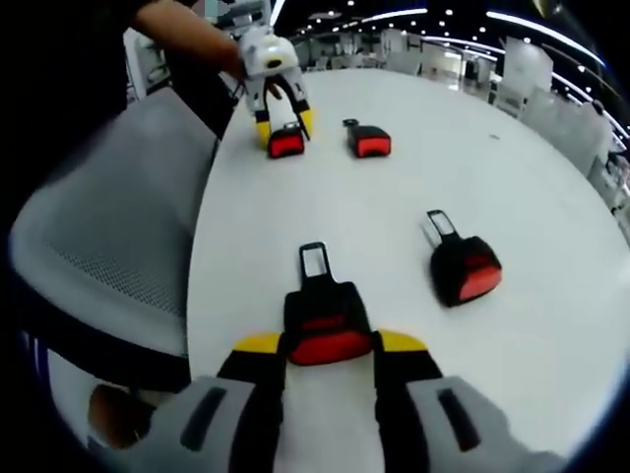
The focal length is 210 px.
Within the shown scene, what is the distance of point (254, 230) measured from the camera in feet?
0.635

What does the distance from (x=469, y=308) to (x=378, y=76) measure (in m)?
1.250

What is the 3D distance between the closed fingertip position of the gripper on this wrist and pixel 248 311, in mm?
61

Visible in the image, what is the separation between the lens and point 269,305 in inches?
5.68

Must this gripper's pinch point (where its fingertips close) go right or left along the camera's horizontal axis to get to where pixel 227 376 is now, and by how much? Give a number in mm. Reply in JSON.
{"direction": "left", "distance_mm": 42}

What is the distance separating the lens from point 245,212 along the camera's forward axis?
212 mm

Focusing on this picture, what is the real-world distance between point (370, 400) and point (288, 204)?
0.188 m

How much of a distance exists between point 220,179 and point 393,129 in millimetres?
303

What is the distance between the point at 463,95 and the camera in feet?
2.166

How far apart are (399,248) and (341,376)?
0.109 meters

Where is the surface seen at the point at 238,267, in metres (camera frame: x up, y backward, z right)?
(-0.021, -0.168, -0.071)

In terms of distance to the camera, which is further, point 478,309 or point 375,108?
point 375,108

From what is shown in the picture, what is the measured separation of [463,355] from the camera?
10.4 centimetres

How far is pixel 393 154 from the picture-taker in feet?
0.860

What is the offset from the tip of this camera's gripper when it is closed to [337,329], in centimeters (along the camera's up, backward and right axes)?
(1.5, 1.9, 0.5)

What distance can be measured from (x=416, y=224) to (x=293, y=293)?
12.7 cm

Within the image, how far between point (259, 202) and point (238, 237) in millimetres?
51

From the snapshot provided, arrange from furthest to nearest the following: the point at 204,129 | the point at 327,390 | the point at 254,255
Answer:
the point at 204,129 > the point at 254,255 > the point at 327,390

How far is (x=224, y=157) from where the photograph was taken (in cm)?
31.4

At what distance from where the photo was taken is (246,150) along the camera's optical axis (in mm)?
316

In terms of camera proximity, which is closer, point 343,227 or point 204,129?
point 343,227

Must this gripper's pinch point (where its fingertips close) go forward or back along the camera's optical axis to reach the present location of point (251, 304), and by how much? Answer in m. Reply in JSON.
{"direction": "forward", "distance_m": 0.020}

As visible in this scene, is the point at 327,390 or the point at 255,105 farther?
the point at 255,105

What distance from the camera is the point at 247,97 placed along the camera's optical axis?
251mm

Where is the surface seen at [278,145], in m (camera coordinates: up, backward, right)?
(0.136, -0.265, -0.060)

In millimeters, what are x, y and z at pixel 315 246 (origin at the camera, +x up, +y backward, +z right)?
(-3, -164, -5)

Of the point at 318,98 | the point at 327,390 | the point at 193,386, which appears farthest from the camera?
the point at 318,98
